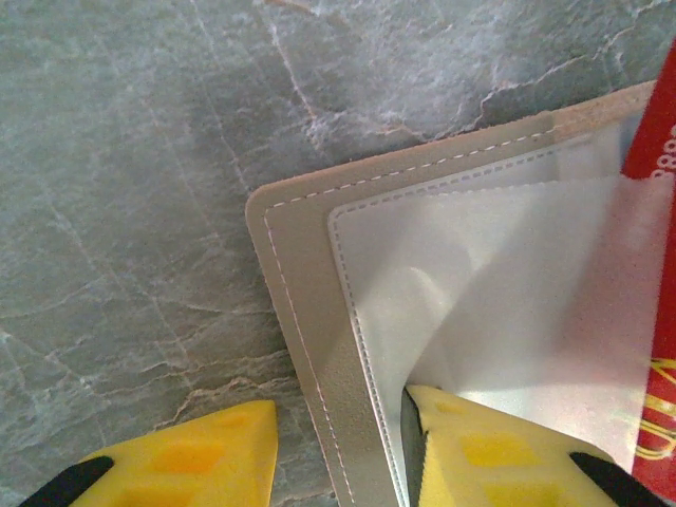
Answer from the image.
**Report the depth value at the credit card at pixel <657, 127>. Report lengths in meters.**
approx. 0.088 m

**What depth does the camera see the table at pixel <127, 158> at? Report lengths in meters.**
approx. 0.076 m

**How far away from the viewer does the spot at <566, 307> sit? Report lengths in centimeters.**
approx. 9.6 cm

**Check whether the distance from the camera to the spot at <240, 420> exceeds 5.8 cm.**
yes

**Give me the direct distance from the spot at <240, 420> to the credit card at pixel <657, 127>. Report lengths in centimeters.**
approx. 10.5 cm

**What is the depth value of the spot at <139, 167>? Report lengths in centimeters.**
approx. 7.7 cm

